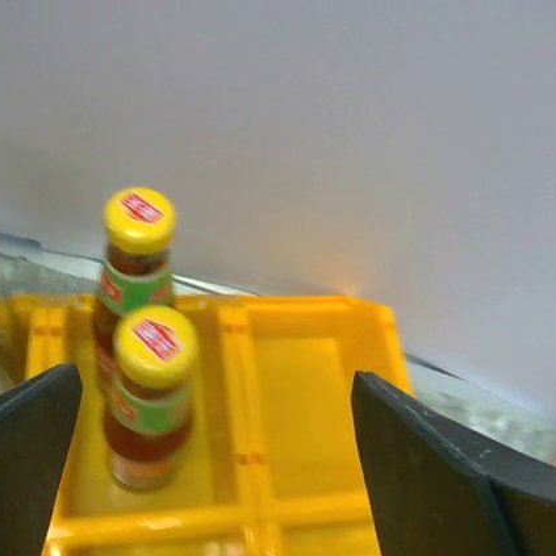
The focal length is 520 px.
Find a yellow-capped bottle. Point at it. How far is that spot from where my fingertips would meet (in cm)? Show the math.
Where the fingertips would meet: at (215, 380), depth: about 14.9 cm
Yellow-capped bottle: at (139, 217), depth: about 23.5 cm
Forward = object depth - fingertip depth = 23.5 - 14.9 = 8.6 cm
Right of the fingertips: about -3.8 cm
Down from the fingertips: about -6.4 cm
Straight-line distance = sqrt(forward^2 + right^2 + down^2) = sqrt(8.6^2 + (-3.8)^2 + (-6.4)^2) = 11.4 cm
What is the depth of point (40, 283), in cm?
42.4
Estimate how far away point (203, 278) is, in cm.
45.7
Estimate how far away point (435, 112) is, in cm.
26.1
